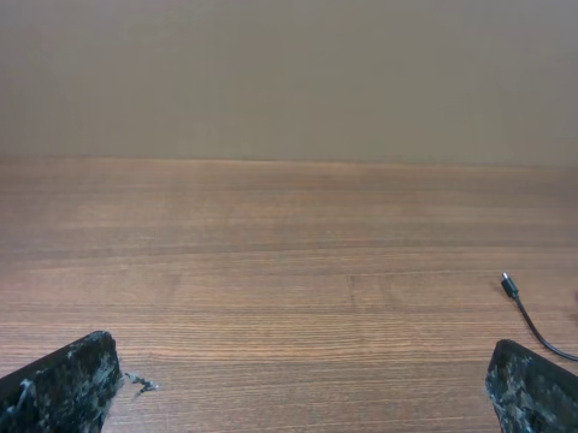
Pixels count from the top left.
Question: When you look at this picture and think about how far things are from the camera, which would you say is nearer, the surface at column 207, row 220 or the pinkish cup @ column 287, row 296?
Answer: This photo doesn't show any pinkish cup.

Question: What is the depth value of the plain beige wall @ column 308, row 72? (in cm)
Answer: Its depth is about 55.4 centimetres.

